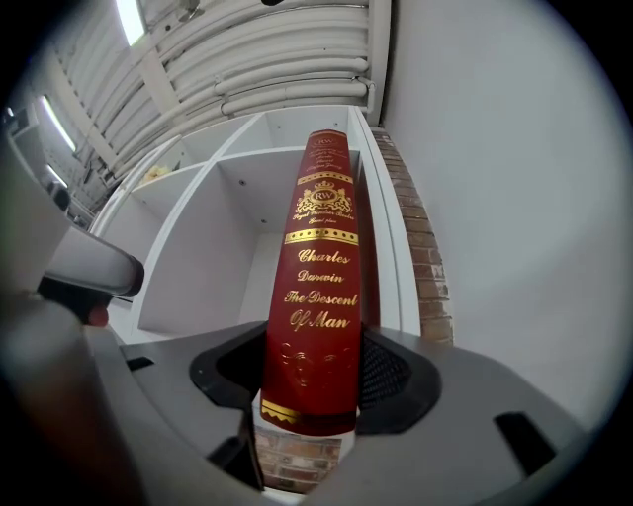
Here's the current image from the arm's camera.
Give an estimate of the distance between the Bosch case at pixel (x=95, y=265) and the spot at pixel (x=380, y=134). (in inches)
not visible
Along the viewing direction, how far away is the spot at pixel (x=298, y=375)? (in inches)
around 2.4 in
Give a pixel on the red book, and its distance along the optical axis in inches.
(x=319, y=266), 3.2 in
what is the distance from camera to the spot at pixel (x=202, y=170) minus the distance to the spot at pixel (x=308, y=319)
(in inches)
around 5.8 in
